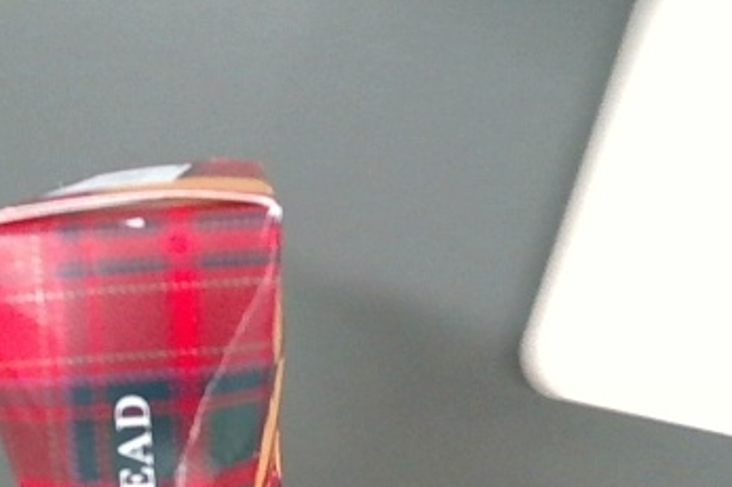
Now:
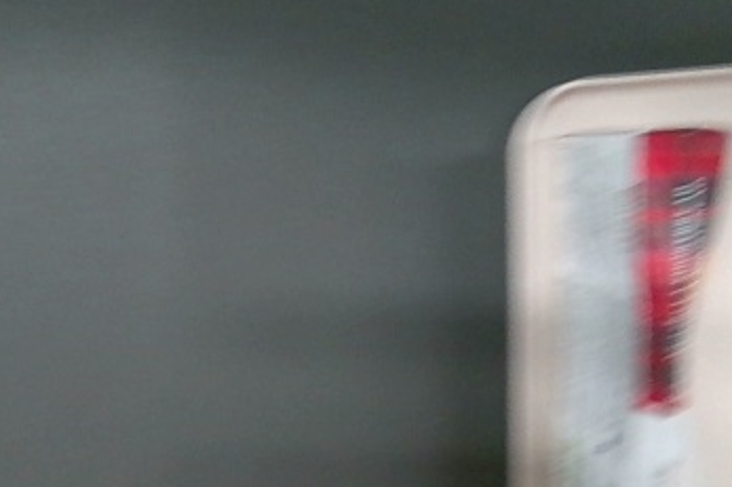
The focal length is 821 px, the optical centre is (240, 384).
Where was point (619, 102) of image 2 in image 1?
out of view
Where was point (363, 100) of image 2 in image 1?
out of view
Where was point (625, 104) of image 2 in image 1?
[730, 1]
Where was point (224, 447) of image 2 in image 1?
hidden
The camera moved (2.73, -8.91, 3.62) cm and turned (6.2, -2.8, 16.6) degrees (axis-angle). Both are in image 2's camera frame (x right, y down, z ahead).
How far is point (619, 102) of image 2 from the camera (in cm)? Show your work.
Same point in image 1: out of view, so can't triangulate
Depth ≈ 42.8 cm
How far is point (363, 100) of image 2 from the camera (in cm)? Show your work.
Same point in image 1: out of view, so can't triangulate
Depth ≈ 43.3 cm
